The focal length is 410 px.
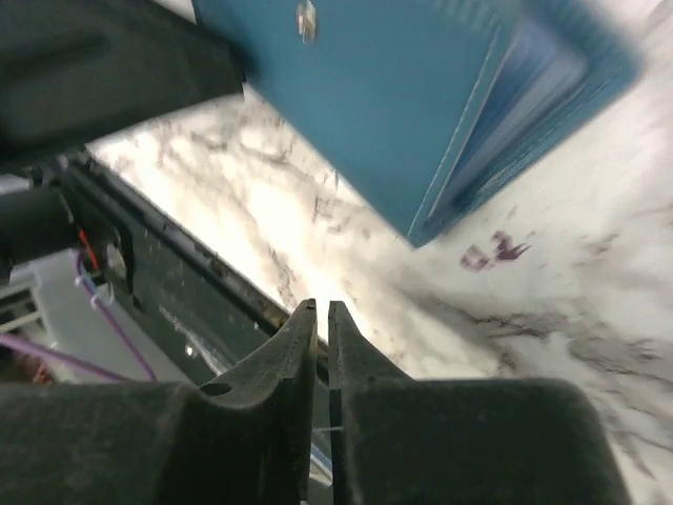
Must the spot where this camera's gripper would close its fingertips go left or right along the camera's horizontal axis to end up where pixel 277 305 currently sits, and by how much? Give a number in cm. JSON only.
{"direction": "left", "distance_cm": 2.9}

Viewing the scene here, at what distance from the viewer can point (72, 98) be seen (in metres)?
0.113

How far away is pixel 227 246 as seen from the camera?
0.235 meters

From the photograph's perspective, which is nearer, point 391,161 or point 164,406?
point 164,406

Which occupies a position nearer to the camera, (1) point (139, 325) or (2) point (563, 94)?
(2) point (563, 94)

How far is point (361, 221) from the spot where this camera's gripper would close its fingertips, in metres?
0.038

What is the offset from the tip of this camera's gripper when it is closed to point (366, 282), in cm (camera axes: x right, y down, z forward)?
(1.7, -0.8, 2.4)

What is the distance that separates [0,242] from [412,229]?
13.97 inches

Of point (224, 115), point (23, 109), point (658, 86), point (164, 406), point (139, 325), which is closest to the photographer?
point (164, 406)

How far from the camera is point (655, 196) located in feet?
0.321

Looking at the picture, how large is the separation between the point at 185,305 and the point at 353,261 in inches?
7.15

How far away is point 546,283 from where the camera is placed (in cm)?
12.3

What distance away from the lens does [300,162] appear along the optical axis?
0.566 feet

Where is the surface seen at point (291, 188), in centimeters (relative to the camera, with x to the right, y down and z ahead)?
(-2.1, -2.9, 18.2)

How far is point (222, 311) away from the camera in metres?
0.272

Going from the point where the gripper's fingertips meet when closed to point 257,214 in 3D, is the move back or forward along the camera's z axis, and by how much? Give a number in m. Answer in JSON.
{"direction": "forward", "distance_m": 0.057}

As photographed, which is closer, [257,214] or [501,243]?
[501,243]

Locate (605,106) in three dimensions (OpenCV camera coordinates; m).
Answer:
(0.064, -0.036, 0.098)

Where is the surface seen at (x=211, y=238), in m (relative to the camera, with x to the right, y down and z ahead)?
(-0.076, -0.010, 0.243)

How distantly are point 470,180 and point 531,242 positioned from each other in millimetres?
26

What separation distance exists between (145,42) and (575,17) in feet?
0.355

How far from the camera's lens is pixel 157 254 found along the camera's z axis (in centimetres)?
30.6

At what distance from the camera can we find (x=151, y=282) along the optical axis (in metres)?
0.330

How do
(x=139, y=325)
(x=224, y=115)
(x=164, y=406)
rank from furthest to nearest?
(x=139, y=325)
(x=224, y=115)
(x=164, y=406)

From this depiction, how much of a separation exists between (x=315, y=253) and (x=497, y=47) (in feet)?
0.408

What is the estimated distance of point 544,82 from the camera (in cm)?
9.6

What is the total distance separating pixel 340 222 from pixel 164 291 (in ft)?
0.683
